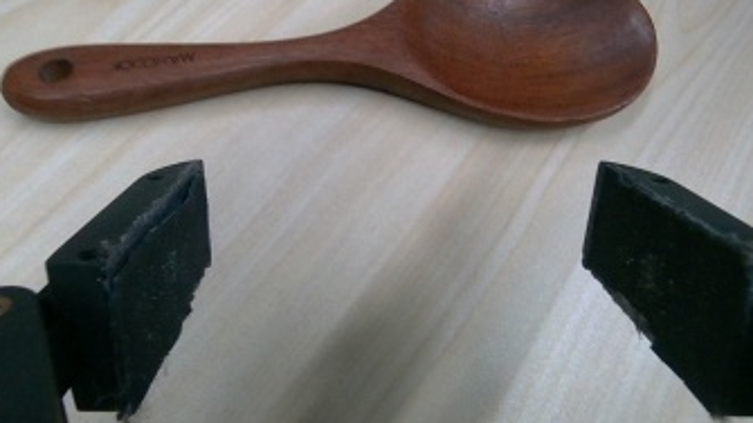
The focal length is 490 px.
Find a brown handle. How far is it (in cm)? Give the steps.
Position in the image: (86, 82)
Endpoints: (3, 89), (350, 60)
Apparent size = √((350 − 3)² + (89 − 60)²) = 348 px
Physical size ≈ 10.5 cm
Depth = focal length × physical size / apparent size = 490 × 10.5 / 348 = 14.8 cm
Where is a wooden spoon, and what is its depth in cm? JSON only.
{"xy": [511, 41], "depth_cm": 17.5}
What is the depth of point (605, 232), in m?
0.089
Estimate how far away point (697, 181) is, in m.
0.164
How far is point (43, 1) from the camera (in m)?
0.173
